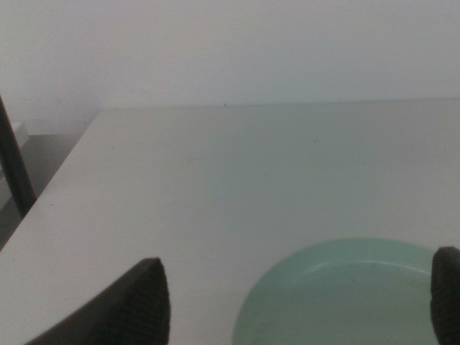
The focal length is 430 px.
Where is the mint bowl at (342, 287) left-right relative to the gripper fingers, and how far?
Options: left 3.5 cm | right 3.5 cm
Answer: right 3.5 cm
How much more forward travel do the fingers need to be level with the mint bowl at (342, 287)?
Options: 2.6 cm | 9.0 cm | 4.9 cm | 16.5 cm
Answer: 16.5 cm
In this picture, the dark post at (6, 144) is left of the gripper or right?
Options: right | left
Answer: left
